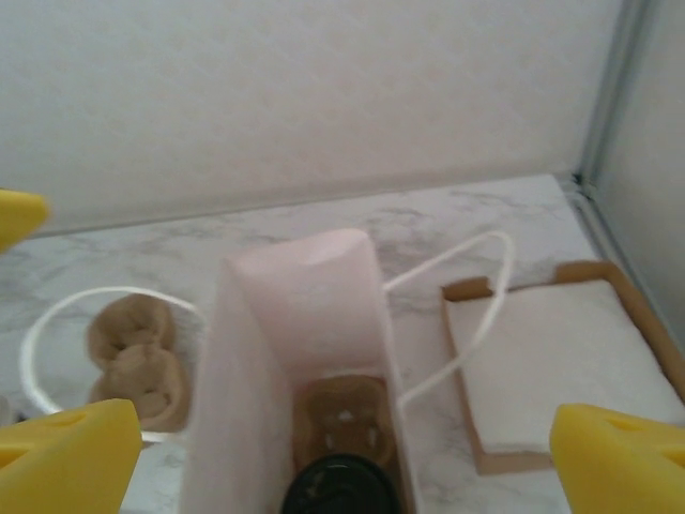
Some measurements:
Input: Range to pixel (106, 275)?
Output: 73.5 cm
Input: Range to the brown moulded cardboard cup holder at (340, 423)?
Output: 47.3 cm
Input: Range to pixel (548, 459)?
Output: 39.2 cm
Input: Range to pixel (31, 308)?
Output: 71.3 cm
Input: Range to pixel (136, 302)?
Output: 58.3 cm
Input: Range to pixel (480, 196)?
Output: 69.7 cm
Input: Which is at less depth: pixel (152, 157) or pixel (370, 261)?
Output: pixel (370, 261)
